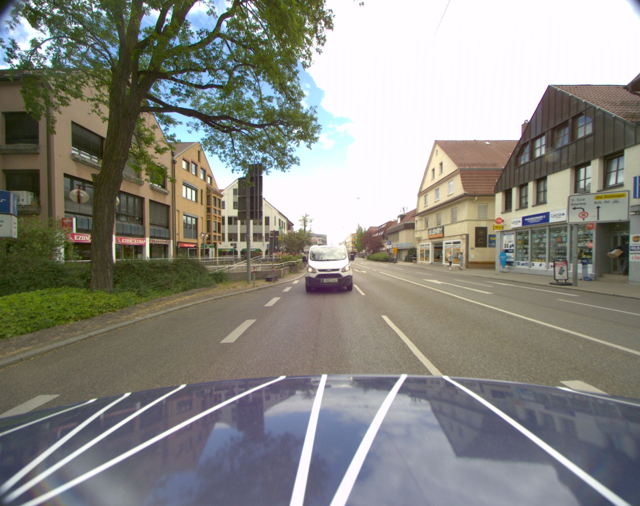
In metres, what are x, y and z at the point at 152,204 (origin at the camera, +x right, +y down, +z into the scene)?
(-14.97, -4.31, 21.51)

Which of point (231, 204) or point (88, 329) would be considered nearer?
point (88, 329)

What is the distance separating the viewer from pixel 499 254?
60.4ft

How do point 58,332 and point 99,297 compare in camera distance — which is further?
point 99,297

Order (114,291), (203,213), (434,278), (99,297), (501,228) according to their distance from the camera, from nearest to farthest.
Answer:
(99,297) < (114,291) < (434,278) < (501,228) < (203,213)

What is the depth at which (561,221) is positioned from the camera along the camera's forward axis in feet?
43.8

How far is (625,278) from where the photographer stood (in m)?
10.9

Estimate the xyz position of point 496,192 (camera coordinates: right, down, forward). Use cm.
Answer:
(1411, -476, 1856)

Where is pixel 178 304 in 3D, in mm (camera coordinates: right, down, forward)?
(-4628, 1709, 7822)

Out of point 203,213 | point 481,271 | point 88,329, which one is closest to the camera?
point 88,329

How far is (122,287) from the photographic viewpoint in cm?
887

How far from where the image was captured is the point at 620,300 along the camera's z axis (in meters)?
8.00

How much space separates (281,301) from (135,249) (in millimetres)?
21252

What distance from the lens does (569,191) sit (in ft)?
42.7

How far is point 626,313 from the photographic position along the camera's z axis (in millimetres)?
6116

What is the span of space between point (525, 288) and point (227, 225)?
47680 millimetres

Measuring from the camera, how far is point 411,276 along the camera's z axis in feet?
52.8

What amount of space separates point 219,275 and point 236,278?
3.25ft

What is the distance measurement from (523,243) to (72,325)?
23.0m

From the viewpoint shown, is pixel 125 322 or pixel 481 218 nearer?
pixel 125 322

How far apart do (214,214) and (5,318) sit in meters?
28.4

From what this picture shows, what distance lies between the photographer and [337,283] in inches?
360

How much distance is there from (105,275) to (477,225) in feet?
87.4
